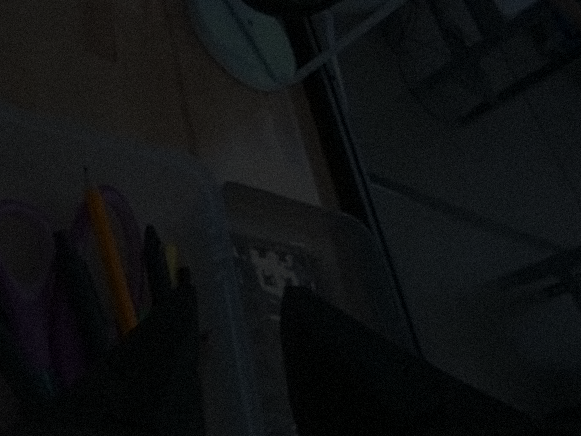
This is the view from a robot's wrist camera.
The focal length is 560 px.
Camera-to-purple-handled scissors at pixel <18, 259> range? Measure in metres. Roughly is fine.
0.2 metres.
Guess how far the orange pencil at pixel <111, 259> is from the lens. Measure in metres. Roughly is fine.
0.2 metres.
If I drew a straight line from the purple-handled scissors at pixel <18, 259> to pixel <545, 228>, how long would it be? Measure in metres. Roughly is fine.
4.0 metres.
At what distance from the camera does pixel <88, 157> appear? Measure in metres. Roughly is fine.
0.3 metres.
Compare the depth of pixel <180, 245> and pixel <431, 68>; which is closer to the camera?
Pixel <180, 245>.
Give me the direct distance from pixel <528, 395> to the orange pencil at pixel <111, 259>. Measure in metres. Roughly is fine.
2.8 metres.
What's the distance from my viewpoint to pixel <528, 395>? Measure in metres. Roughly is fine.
2.7 metres.
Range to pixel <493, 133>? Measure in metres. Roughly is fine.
4.0 metres.
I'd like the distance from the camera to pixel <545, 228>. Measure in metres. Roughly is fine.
3.8 metres.
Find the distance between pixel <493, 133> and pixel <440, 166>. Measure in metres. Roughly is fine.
1.1 metres.
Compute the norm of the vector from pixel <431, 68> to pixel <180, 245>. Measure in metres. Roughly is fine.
3.5 metres.
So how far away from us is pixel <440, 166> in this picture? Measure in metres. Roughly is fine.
3.1 metres.
